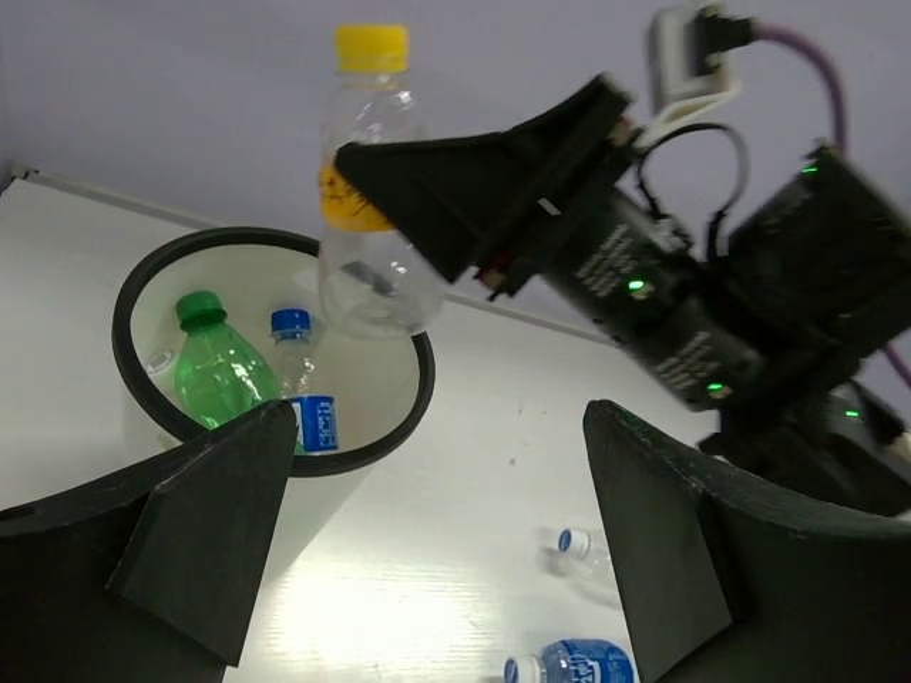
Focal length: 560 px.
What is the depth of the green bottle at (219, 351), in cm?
35.4
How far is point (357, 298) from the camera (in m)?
0.273
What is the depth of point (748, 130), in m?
0.755
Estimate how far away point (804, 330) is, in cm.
22.6
